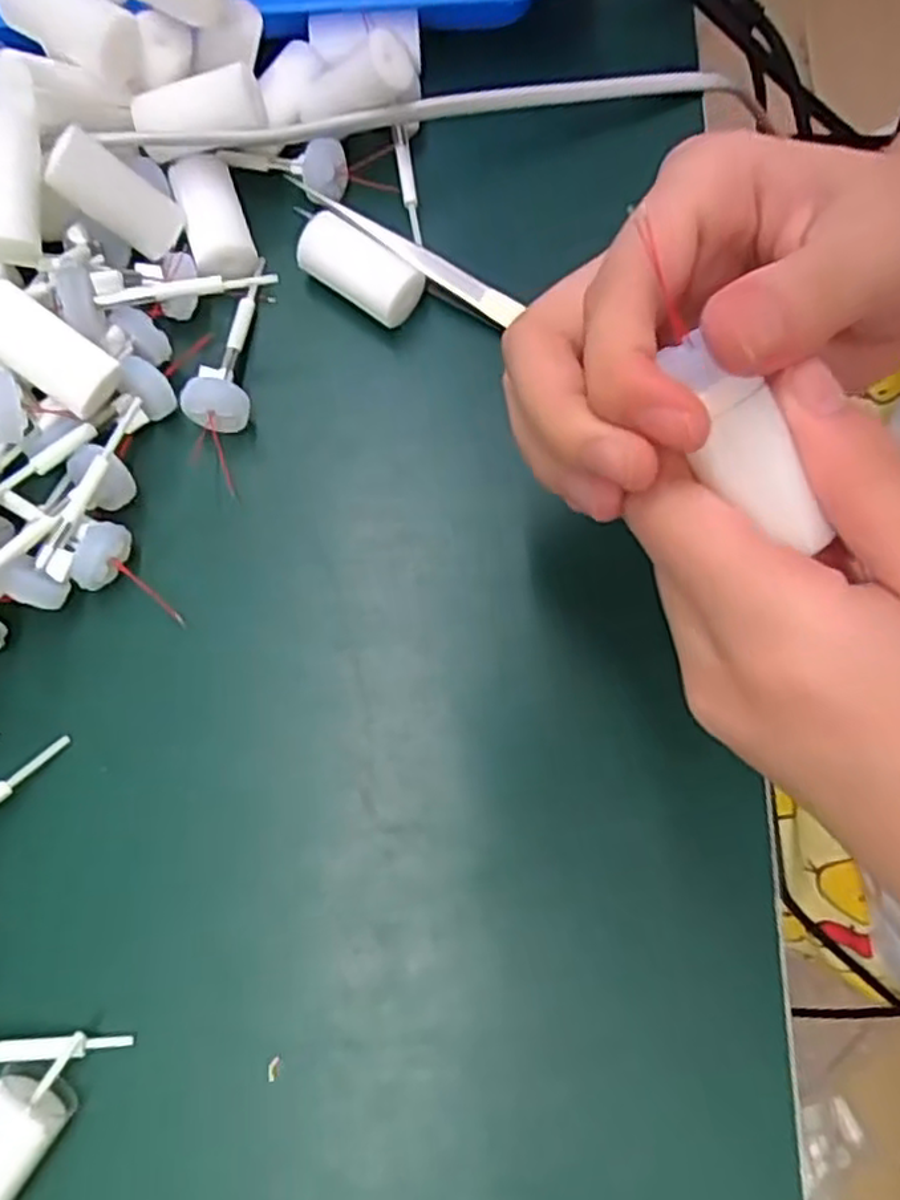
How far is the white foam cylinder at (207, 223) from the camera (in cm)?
28.6
